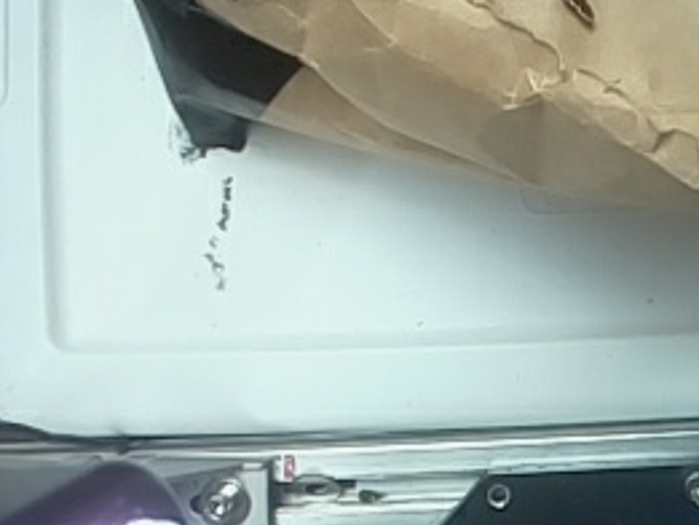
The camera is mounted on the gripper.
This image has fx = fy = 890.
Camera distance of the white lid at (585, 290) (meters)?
0.271 meters.
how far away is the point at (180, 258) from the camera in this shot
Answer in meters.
0.295 meters.
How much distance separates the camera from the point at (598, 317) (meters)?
0.270 meters.
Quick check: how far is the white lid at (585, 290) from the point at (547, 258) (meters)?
0.015 meters.
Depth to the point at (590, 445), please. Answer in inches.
10.7 inches.
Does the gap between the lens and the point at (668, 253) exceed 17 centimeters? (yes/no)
Yes.
